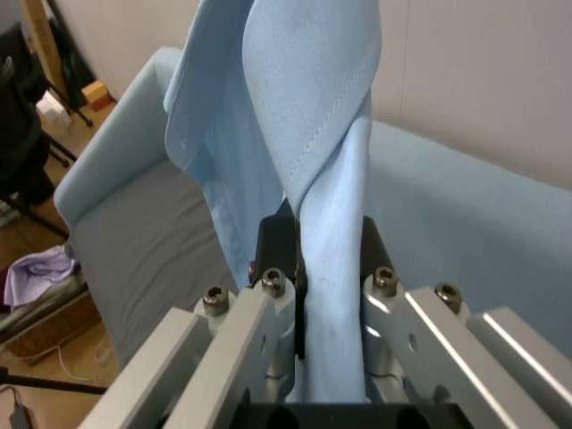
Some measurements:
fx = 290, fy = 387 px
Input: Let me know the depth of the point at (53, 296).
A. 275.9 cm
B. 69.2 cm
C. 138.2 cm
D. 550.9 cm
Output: C
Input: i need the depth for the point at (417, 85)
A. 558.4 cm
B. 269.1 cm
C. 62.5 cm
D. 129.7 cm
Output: C
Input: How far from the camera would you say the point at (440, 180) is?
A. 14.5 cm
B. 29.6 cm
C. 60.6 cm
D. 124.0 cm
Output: C
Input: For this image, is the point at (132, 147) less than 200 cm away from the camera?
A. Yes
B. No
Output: A
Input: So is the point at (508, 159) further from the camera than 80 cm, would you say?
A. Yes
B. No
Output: B
